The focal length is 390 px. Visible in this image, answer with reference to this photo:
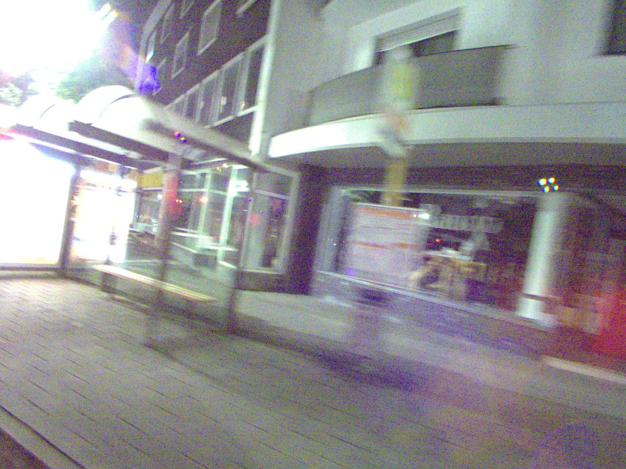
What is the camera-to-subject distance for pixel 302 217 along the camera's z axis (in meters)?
9.67

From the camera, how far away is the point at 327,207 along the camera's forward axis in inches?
381

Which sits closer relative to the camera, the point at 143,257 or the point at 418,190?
the point at 418,190

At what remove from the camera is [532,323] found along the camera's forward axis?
20.8 feet

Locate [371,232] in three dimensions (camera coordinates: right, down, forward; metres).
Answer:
(0.68, -0.02, 4.61)

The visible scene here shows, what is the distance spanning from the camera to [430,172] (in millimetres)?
7842

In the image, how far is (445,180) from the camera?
7.60 m

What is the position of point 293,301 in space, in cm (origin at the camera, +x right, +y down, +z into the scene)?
(-45, 146, 872)

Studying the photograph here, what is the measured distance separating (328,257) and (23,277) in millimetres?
6536

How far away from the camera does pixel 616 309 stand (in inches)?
304

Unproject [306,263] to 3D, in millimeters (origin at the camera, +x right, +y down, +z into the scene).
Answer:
(-175, 712, 9846)

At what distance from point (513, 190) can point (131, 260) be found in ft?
33.6

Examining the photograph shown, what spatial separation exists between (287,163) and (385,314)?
6.11 metres

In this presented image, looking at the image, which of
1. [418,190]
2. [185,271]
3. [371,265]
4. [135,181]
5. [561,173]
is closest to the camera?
[371,265]

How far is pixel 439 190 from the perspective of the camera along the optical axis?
316 inches

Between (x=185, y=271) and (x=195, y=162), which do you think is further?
(x=185, y=271)

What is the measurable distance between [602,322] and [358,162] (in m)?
5.70

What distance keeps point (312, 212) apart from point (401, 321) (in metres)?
3.45

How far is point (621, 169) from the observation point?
5888 mm

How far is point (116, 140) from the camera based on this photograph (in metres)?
5.02

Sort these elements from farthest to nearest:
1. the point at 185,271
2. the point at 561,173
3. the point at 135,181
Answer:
the point at 135,181
the point at 185,271
the point at 561,173

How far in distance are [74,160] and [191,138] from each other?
184 inches

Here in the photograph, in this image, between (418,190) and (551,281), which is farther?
(418,190)
